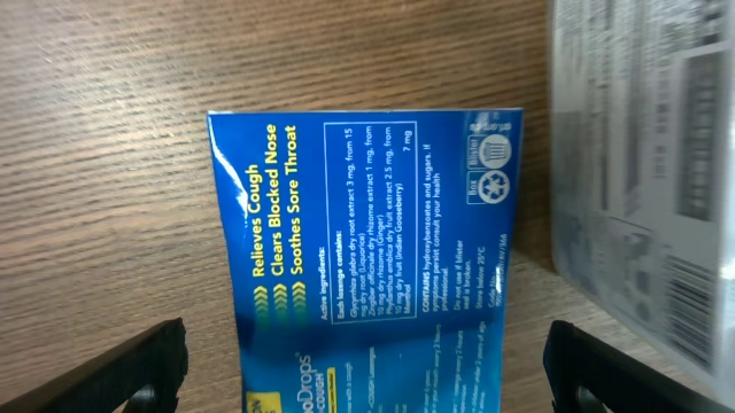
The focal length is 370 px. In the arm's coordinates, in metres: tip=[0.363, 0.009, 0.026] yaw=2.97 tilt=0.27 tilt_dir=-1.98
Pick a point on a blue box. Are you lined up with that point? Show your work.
Blue box: at (369, 194)
Spot straight below the gripper: (363, 323)
Error right in the picture ≈ 0.001 m
Error up in the picture ≈ 0.036 m
Picture right, in the arm's axes = (cos(yaw), sin(yaw)) = (cos(2.97), sin(2.97)) = (-0.985, 0.171)
Picture up, in the arm's axes = (-sin(yaw), cos(yaw)) = (-0.171, -0.985)
Move = error right × picture right + error up × picture up = 0.001 × (-0.985, 0.171) + 0.036 × (-0.171, -0.985) = (-0.007, -0.035) m
Target = tip + move = (0.363, 0.009) + (-0.007, -0.035) = (0.356, -0.026) m
Length of the move = √((-0.007)² + (-0.035)²) = 0.036 m
Lined up (within 0.02 m)? 0.036 ≥ 0.02, so no
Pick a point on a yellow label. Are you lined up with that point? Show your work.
Yellow label: at (330, 371)
Spot straight below the gripper: (363, 323)
Error right in the picture ≈ -0.010 m
Error up in the picture ≈ -0.015 m
Picture right, in the arm's axes = (cos(yaw), sin(yaw)) = (cos(2.97), sin(2.97)) = (-0.985, 0.171)
Picture up, in the arm's axes = (-sin(yaw), cos(yaw)) = (-0.171, -0.985)
Move = error right × picture right + error up × picture up = -0.010 × (-0.985, 0.171) + (-0.015) × (-0.171, -0.985) = (0.012, 0.013) m
Target = tip + move = (0.363, 0.009) + (0.012, 0.013) = (0.375, 0.022) m
Length of the move = √(0.012² + 0.013²) = 0.018 m
Lined up (within 0.02 m)? 0.018 < 0.02, so yes
